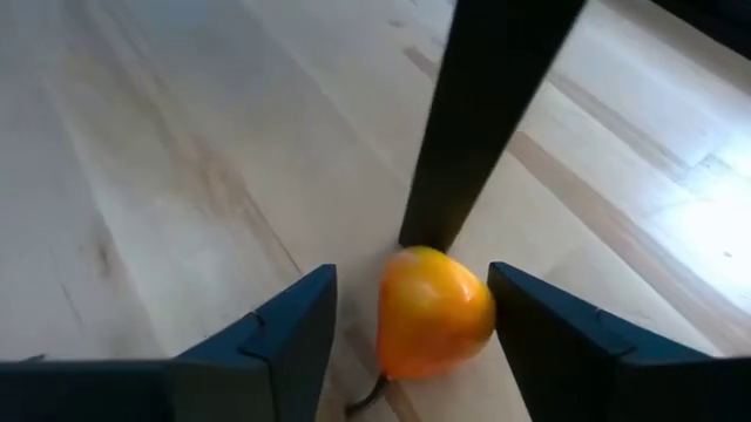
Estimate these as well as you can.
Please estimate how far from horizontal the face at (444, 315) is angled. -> 29°
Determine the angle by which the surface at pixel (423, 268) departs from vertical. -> 64°
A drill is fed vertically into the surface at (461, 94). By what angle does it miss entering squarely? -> 89°
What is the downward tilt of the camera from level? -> 61°
